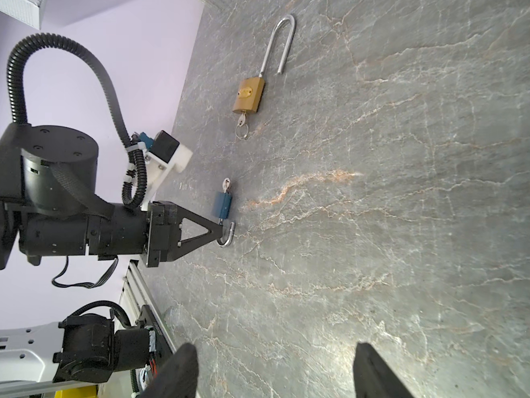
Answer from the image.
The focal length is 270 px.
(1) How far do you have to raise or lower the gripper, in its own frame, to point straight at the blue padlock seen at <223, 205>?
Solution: The gripper's vertical error to the blue padlock seen at <223, 205>, expressed in its own frame, is 3.6 inches down.
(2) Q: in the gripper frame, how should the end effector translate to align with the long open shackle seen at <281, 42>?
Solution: Correction is 0.5 inches to the right and 4.1 inches up.
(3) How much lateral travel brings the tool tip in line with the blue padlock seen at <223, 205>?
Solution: 2.8 inches to the left or so.
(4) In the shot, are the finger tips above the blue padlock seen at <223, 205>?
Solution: No.
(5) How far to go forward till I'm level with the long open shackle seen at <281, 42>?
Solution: The long open shackle seen at <281, 42>: 14.5 inches.
